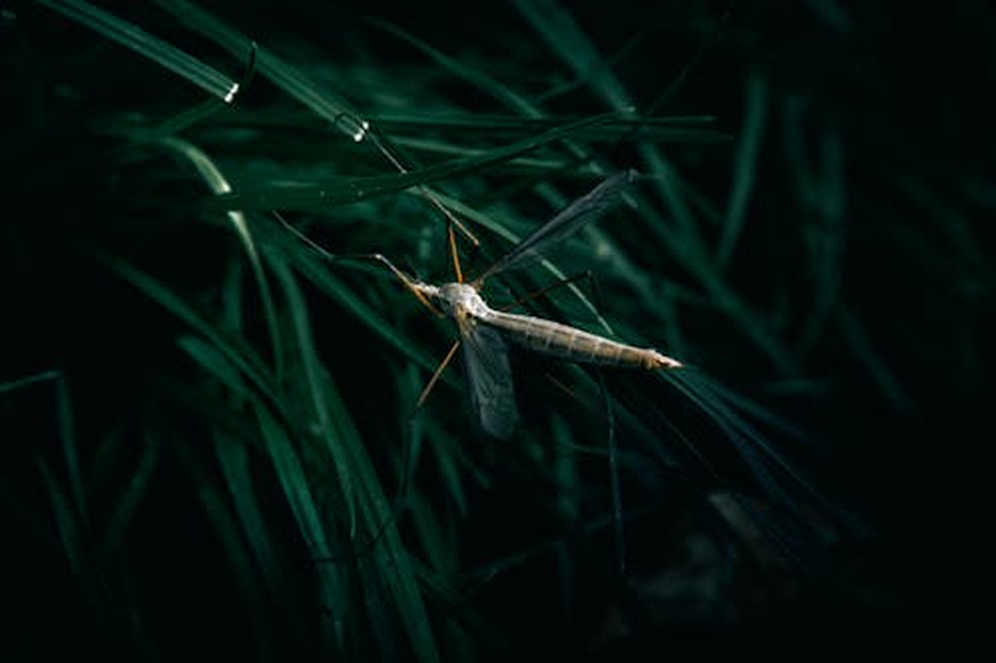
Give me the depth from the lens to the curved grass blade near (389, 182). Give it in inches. 3.4in or so.
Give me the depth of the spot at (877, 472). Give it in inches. 5.0in or so.
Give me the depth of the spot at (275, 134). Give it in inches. 4.3in or so.
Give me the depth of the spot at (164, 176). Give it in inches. 4.2in or so.
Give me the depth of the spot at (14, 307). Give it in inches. 4.1in or so.
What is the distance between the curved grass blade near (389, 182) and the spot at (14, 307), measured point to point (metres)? 0.046m or so.
